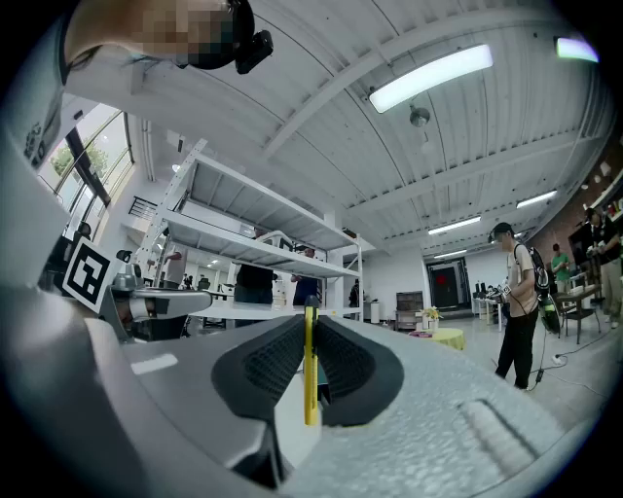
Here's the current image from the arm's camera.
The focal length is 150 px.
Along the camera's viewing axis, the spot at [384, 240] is 3.98m out.
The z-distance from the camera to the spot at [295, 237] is 1.83m.
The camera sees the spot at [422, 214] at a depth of 2.69m.
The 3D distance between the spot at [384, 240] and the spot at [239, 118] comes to 4.22m.
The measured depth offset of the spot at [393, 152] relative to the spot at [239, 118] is 0.31m.
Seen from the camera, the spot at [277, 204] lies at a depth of 1.17m.
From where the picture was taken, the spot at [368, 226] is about 3.37m away.
